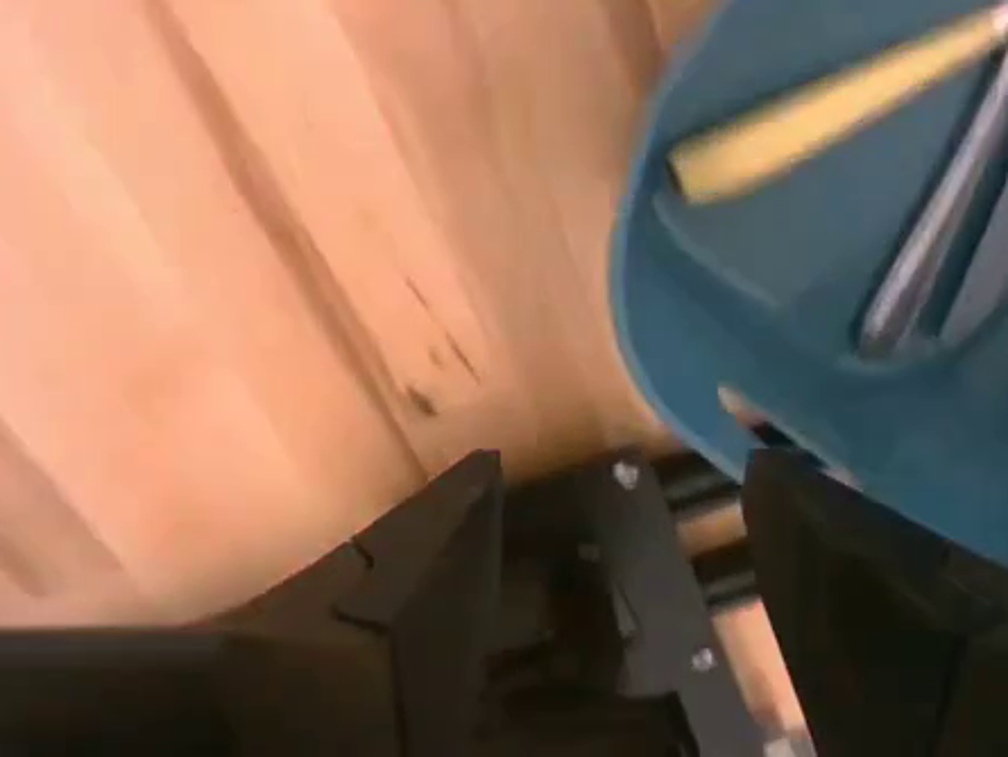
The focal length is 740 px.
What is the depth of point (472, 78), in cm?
24.0
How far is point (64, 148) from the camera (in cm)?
23.8
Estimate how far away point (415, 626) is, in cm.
6.1
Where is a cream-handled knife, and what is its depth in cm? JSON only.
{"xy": [843, 96], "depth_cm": 24.4}
